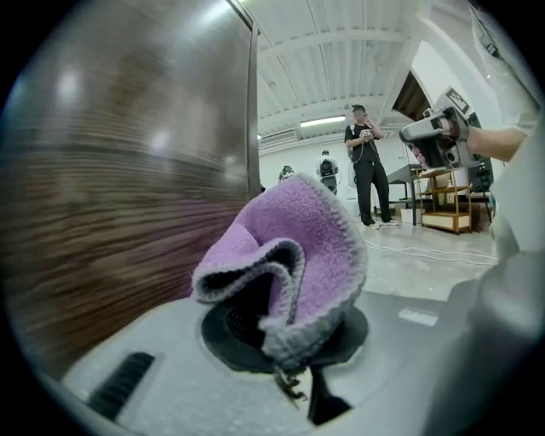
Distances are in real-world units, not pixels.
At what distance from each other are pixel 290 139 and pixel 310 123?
1.103 metres

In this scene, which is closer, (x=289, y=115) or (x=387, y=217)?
(x=387, y=217)

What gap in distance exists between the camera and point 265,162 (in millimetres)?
4854

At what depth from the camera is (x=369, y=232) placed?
133.8 centimetres

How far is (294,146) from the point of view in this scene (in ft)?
14.104

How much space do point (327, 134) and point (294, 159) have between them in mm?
1529

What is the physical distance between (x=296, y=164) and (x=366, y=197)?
3303 mm

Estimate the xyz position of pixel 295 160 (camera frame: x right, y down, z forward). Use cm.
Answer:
(65.9, -198.4, 444.6)

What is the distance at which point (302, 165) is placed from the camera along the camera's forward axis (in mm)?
4352

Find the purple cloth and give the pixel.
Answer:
(301, 255)

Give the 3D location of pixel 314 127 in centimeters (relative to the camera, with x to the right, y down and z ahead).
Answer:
(123.3, -287.5, 365.1)

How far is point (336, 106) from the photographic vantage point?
8.170ft

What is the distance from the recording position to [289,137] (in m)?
3.857

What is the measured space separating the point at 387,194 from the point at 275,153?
4.129 metres

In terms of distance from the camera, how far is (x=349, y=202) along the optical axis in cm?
348.9

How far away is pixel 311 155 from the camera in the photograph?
4.231 metres

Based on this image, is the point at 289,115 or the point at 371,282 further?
the point at 289,115
